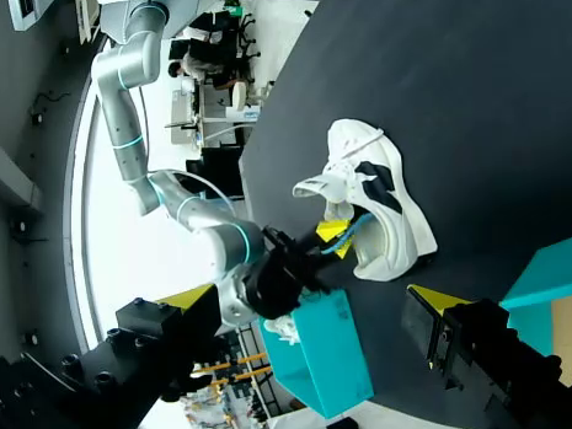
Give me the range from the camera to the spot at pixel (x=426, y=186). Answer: 33.7 cm
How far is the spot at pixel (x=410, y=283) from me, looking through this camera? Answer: 38.9 cm
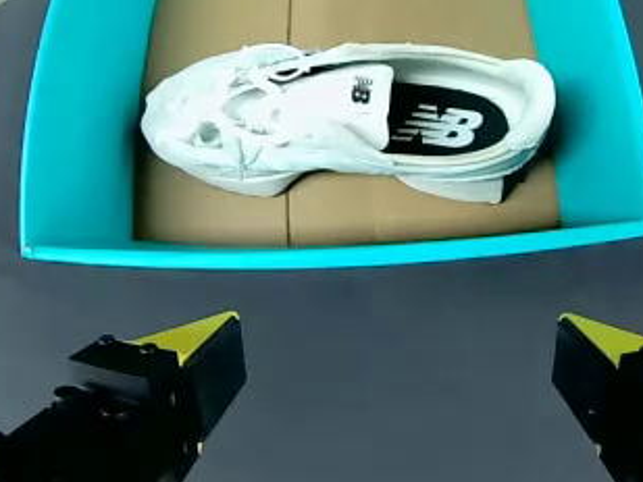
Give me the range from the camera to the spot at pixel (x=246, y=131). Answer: 26.0 cm
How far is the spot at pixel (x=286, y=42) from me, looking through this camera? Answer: 34.2 cm
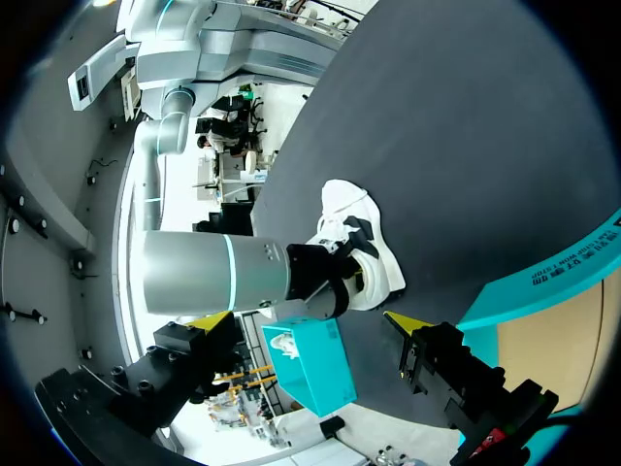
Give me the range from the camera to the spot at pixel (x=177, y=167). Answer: 324.4 cm
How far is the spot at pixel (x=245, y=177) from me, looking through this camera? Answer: 294.8 cm
